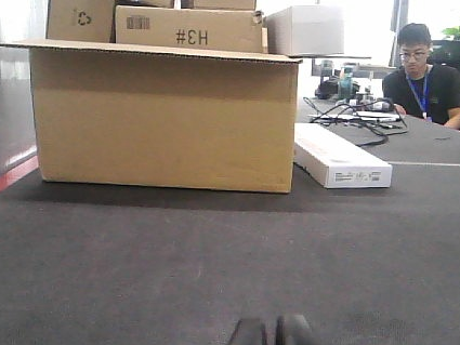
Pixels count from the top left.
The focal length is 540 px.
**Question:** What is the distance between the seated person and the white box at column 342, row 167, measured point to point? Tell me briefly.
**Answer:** Best guess: 2344 mm.

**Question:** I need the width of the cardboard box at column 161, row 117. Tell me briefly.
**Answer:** Looks like 248 mm.

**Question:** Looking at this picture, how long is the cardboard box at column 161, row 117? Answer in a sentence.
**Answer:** That's around 444 mm.

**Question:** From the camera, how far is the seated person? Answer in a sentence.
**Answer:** The depth is 3160 mm.

